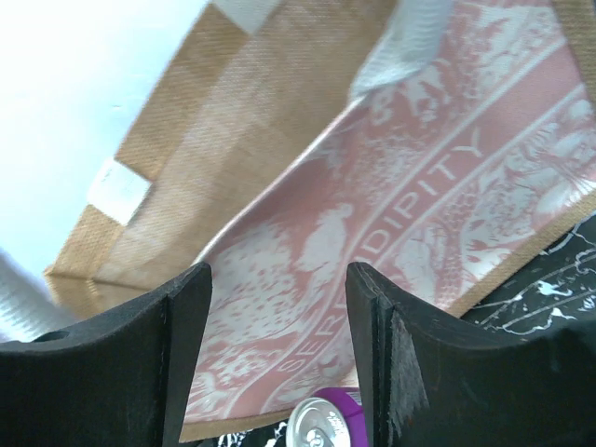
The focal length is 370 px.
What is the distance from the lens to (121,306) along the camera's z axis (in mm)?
93

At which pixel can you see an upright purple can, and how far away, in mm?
[317, 426], 243 mm

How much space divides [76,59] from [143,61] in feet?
0.274

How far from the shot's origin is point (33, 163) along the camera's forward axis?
56.1 centimetres

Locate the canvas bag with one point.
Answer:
(391, 205)

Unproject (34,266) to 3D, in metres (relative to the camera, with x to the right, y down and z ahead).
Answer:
(-0.510, 0.077, 0.701)

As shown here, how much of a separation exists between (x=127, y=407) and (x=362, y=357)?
76mm

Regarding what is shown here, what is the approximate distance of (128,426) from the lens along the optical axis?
0.072m

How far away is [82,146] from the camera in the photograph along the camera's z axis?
567mm

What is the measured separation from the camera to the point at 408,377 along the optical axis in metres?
0.079

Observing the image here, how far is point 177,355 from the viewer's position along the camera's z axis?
0.334ft

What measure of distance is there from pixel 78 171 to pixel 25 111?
11.5cm

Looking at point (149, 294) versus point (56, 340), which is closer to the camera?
point (56, 340)

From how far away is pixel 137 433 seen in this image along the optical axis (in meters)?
0.077

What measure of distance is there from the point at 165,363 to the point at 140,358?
1.8 cm

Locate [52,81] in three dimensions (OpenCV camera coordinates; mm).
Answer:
(-335, -198, 493)

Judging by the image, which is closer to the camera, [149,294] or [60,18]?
[149,294]

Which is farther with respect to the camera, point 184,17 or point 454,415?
point 184,17

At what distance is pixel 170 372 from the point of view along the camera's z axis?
96 millimetres
